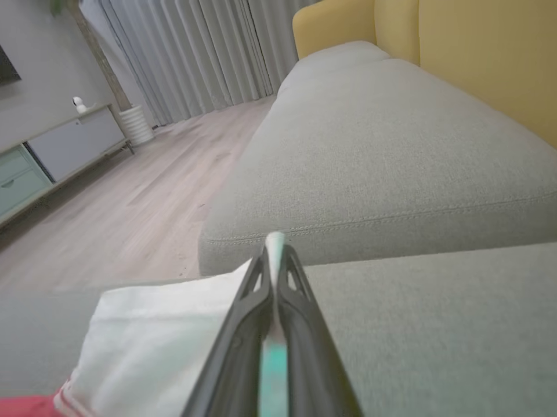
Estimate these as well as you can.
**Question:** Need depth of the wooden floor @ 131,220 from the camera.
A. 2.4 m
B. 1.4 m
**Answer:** B

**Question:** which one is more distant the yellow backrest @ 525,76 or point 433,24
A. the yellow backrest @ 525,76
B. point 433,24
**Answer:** B

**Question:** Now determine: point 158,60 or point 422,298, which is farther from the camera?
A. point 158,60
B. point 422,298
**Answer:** A

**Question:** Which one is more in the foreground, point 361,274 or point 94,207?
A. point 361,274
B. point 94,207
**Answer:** A

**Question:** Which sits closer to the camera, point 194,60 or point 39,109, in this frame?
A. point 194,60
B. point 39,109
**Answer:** B

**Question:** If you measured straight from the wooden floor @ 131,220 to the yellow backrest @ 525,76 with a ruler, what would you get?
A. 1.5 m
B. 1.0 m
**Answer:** A

